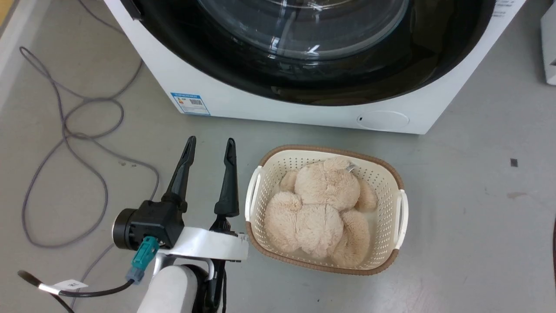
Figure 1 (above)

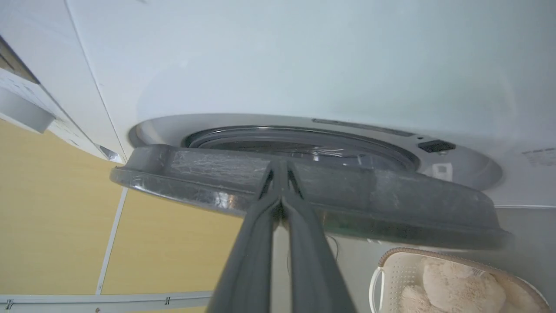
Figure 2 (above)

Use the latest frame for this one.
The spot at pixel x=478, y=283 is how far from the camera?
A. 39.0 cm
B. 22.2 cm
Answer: A
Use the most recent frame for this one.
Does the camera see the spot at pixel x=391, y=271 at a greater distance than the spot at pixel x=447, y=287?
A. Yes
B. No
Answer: A
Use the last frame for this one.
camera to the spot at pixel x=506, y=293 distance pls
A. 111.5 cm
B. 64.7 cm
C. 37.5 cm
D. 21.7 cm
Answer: C
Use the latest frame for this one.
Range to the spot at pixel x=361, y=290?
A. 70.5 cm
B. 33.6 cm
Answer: A
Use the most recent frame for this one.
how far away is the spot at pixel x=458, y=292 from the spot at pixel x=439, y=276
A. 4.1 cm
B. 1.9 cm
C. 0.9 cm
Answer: A
